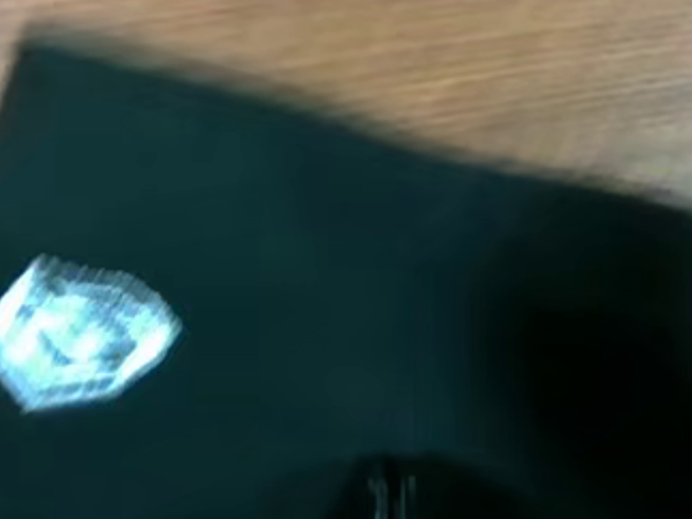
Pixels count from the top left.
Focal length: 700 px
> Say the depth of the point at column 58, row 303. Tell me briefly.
The distance between the lens and the point at column 58, row 303 is 10.3 centimeters.
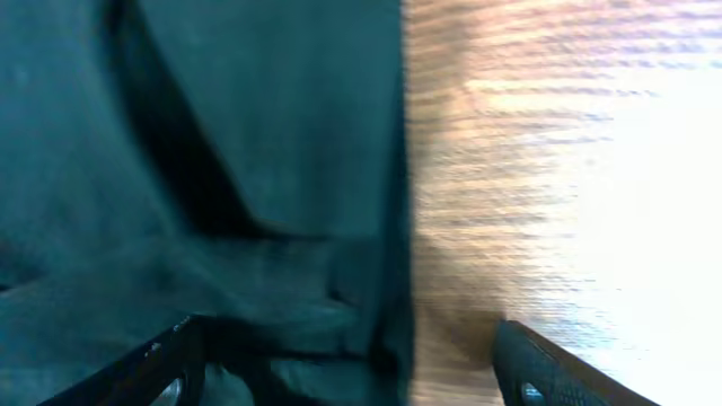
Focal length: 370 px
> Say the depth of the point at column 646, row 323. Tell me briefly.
The distance between the lens and the point at column 646, row 323 is 8.9 centimeters.
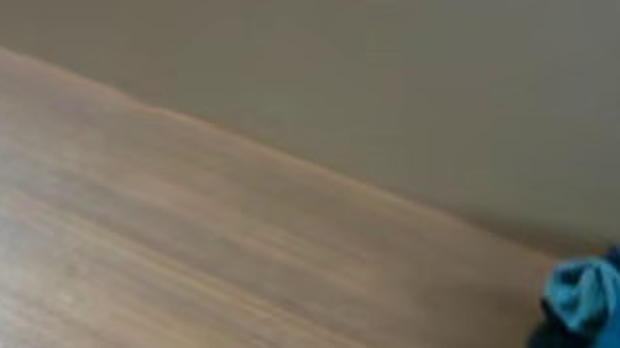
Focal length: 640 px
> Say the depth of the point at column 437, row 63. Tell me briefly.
The distance between the lens and the point at column 437, row 63 is 57.3 centimeters.
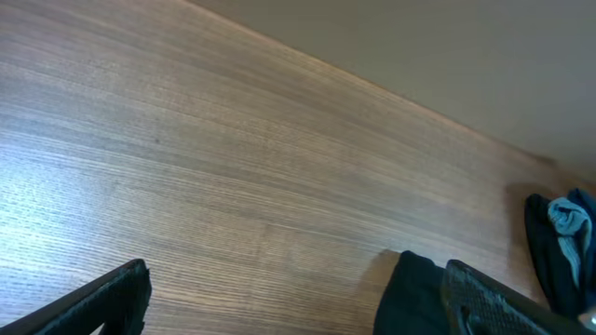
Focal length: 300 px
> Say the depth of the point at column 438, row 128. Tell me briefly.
The distance between the lens and the point at column 438, row 128 is 53.5 centimeters.
